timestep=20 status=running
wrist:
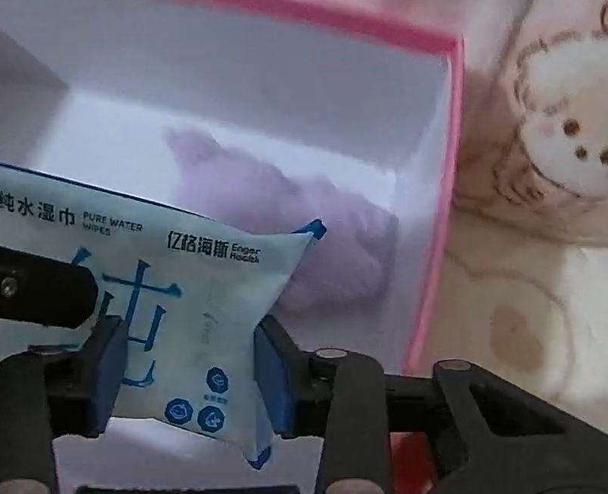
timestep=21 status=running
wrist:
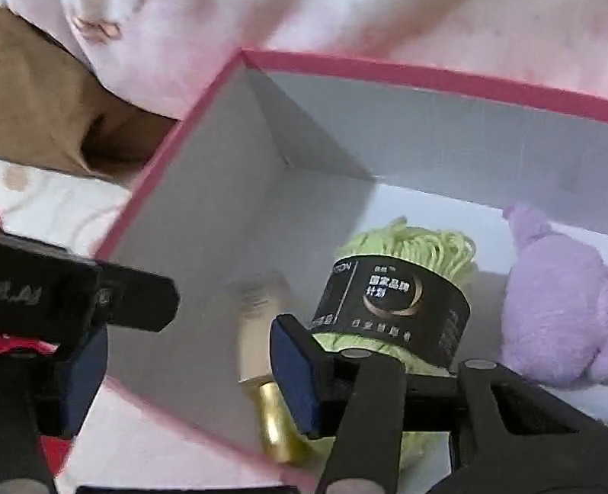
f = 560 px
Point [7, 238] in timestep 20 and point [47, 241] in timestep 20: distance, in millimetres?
It's about 11 mm.

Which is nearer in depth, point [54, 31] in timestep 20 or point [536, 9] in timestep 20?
Point [536, 9] in timestep 20 is nearer the lens.

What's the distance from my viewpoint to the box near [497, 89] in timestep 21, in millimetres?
Approximately 276 mm.

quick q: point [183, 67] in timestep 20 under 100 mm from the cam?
No

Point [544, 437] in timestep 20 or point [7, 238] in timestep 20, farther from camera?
That's point [7, 238] in timestep 20.

